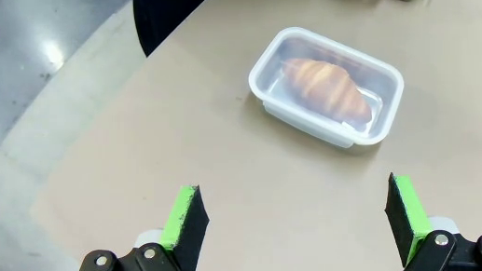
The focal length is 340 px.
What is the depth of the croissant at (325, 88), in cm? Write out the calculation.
True span ≈ 13.5 cm
Opposite edges: (284, 70), (369, 107)
Span in pixels = √((369 - 284)² + (107 - 70)²) = 93 px
Distance = focal length · true span / span in pixels = 340 · 13.5 / 93 = 49.4 cm
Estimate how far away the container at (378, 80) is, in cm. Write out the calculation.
True span ≈ 19.9 cm
Opposite edges: (258, 59), (394, 118)
Span in pixels = √((394 - 258)² + (118 - 59)²) = 148 px
Distance = focal length · true span / span in pixels = 340 · 19.9 / 148 = 45.7 cm
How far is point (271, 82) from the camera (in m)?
0.494
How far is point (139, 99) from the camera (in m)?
0.467
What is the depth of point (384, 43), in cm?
56.3
